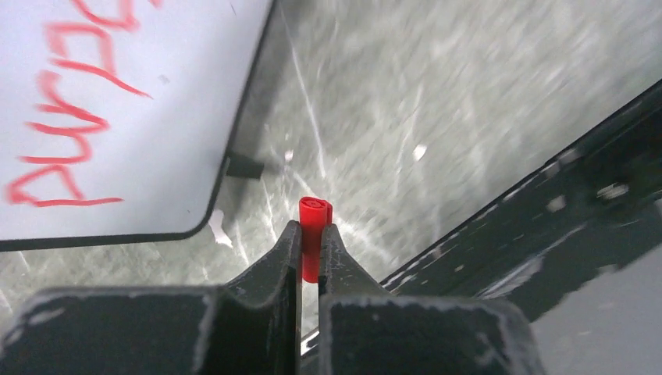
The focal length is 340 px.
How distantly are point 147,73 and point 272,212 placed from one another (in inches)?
5.33

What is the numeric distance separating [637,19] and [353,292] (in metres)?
0.35

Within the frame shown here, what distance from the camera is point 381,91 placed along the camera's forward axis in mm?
267

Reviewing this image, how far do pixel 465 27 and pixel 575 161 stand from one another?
0.14 meters

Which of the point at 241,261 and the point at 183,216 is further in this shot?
the point at 241,261

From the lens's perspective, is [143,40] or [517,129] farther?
[517,129]

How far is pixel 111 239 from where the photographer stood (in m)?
0.19

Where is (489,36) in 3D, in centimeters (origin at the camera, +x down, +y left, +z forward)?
(-12.2, -12.6, 26.5)

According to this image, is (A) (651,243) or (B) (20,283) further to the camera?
(A) (651,243)

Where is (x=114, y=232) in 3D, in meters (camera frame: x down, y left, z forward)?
(0.025, 0.126, 0.195)

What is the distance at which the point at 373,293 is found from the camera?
0.07m

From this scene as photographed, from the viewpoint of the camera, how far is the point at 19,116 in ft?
0.48

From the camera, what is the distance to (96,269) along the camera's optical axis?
0.906 feet

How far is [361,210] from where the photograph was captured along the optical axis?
0.922 ft

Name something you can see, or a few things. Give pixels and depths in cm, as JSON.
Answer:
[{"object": "small red marker cap", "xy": [314, 219], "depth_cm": 13.5}]

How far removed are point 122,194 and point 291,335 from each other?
6.68 inches

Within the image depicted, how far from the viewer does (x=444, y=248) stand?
0.947ft

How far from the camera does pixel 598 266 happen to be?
0.30 meters
